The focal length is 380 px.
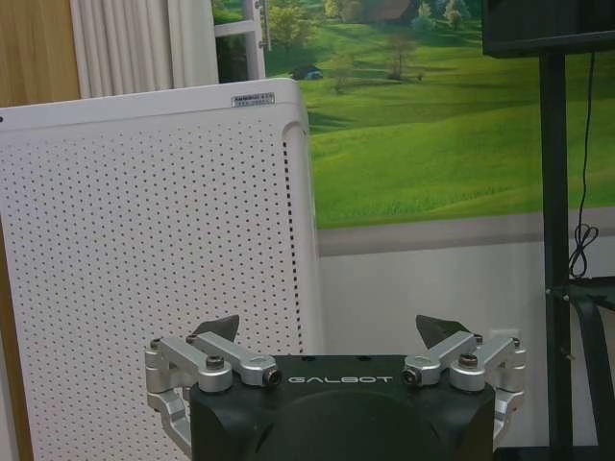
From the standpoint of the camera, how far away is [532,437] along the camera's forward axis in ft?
3.739

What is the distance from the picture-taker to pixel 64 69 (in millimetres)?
947

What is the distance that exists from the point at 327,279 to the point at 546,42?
789 millimetres

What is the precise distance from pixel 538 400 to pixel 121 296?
1189 millimetres

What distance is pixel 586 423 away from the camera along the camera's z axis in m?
1.126

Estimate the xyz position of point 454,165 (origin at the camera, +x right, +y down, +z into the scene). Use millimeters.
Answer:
(417, -204, 1088)

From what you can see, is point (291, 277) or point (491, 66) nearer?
point (291, 277)

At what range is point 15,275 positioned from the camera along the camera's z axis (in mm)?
667

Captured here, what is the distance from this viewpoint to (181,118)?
62.0cm

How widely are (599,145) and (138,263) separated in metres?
1.206

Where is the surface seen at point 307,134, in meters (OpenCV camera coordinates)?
(-0.004, -0.200, 0.745)

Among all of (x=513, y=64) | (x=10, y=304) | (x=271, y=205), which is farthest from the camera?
(x=513, y=64)

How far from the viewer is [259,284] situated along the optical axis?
63.4 centimetres

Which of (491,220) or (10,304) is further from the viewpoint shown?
(491,220)

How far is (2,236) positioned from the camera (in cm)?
69.9

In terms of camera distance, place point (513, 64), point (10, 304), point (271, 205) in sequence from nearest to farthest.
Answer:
point (271, 205)
point (10, 304)
point (513, 64)

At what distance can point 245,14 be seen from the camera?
110.0 centimetres

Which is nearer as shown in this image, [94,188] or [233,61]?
[94,188]

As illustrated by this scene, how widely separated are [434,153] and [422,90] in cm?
18.1

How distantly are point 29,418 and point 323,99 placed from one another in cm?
100.9

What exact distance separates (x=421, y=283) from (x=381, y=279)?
4.61 inches

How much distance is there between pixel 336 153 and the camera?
1.114 metres

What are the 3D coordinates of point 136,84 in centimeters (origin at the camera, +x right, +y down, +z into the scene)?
(-45.3, -40.1, 98.8)
